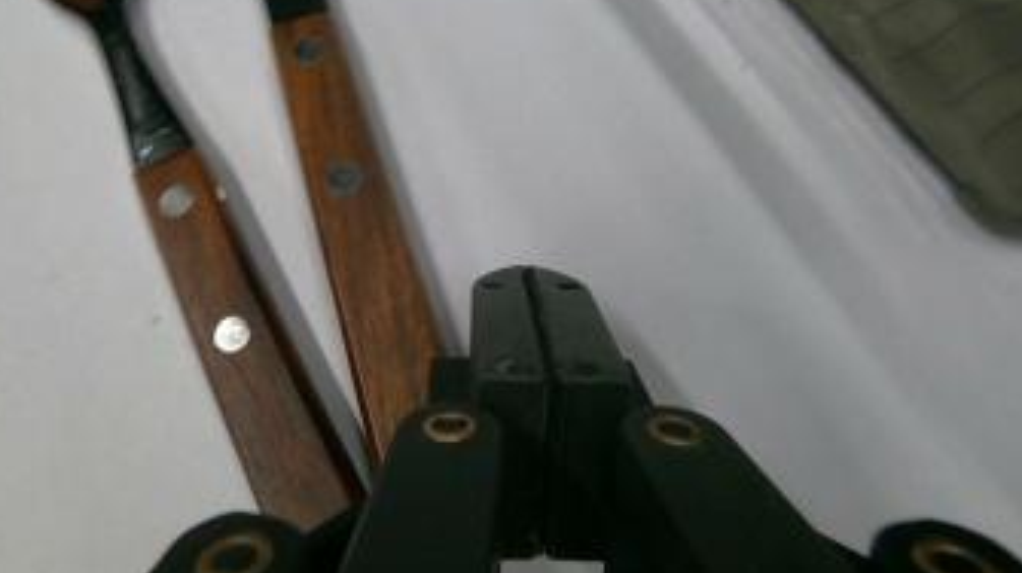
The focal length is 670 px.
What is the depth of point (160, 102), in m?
0.125
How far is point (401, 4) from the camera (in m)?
0.136
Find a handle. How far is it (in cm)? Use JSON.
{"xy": [303, 476], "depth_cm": 9.0}
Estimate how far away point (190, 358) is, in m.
0.115
